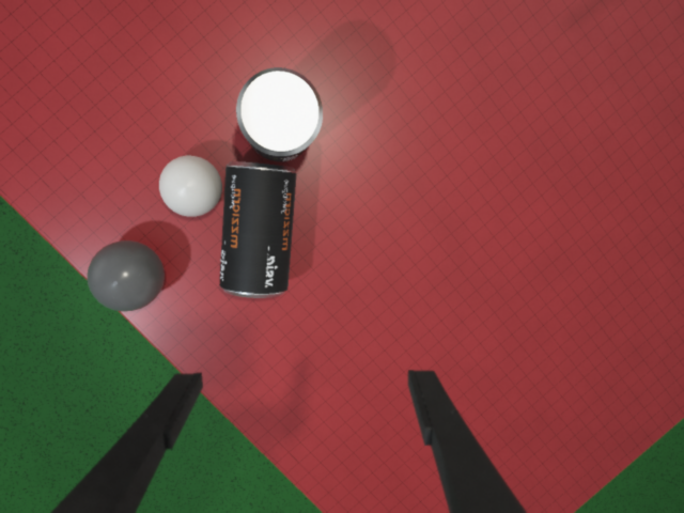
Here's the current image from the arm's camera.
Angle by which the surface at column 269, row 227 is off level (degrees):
21
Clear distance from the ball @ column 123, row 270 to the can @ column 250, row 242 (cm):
5.2
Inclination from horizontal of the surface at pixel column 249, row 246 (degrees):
9
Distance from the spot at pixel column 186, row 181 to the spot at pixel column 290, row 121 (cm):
12.0
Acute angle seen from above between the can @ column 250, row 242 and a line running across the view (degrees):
85
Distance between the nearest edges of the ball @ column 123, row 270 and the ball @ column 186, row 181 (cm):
4.2
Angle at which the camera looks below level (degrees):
79
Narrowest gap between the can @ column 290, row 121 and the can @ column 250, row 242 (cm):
0.5
